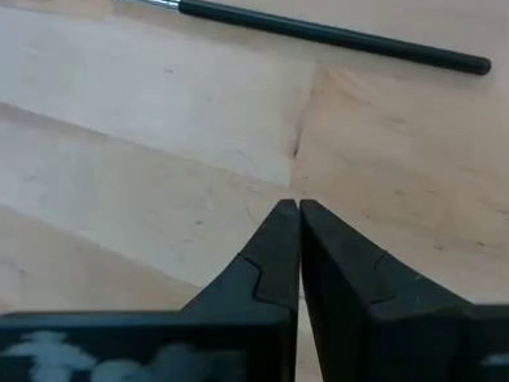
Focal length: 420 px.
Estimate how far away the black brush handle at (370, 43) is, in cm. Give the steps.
True size ≈ 10.8 cm
Opposite edges: (178, 4), (490, 68)
Size in pixels = sqrt((490 - 178)^2 + (68 - 4)^2) = 318 px
Distance from the camera = focal length * true size / size in pixels = 420 * 10.8 / 318 = 14.3 cm
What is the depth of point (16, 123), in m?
0.193
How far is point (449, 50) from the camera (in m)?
0.125
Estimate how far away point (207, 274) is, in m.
0.157
